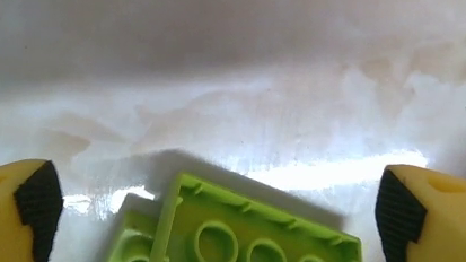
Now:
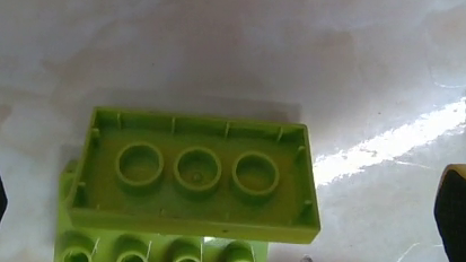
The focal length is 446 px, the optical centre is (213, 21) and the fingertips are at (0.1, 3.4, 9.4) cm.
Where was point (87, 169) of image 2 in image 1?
[169, 242]
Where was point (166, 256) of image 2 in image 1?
out of view
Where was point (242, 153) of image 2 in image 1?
[304, 255]
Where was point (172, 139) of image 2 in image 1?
[245, 225]
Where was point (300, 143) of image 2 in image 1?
[353, 258]
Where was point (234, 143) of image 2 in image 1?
[297, 244]
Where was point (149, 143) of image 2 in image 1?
[226, 225]
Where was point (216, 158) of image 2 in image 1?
[283, 256]
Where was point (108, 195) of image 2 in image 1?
out of view
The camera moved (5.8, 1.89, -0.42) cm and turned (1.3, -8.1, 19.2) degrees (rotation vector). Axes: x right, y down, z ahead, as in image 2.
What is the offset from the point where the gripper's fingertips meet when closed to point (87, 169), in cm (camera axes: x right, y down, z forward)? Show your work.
Match in image 1: (169, 242)
Lens distortion: small
Without the rotation = (169, 242) rotated by (-1.3, 8.1, -19.2) degrees = (309, 248)
Disparity in x = 309 - 87 = 222 px
Pixels from centre = 309 - 213 = 96 px
Depth = (focal length * move right - pixels from centre * move ahead) / disparity = (446 * 5.8 - 96 * (-0.42)) / 222 = (2586.8 - (-40.32)) / 222 = 2627.12 / 222 = 11.8 cm
Right of the camera = (x - centre x) * depth / focal length = (87 - 213) * 11.8 / 446 = -3.3 cm
Down from the camera = (y - centre y) * depth / focal length = (169 - 21) * 11.8 / 446 = 3.9 cm
Offset = (right, down, depth) - fingertips = (-3.3, 3.9, 11.8) - (0.1, 3.4, 9.4) = (-3.4, 0.5, 2.4) cm
Would the fingertips close on that exact spot? no
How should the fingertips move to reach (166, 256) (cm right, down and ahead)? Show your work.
Match in image 1: out of view, so can't triangulate
Estimated depth: about 13.1 cm
Right of the camera = (x - centre x) * depth / focal length = (166 - 213) * 13.1 / 446 = -1.4 cm
Down from the camera = (y - centre y) * depth / focal length = (256 - 21) * 13.1 / 446 = 6.9 cm
Offset = (right, down, depth) - fingertips = (-1.4, 6.9, 13.1) - (0.1, 3.4, 9.4) = (-1.5, 3.5, 3.7) cm
Would the fingertips close on that exact spot? no
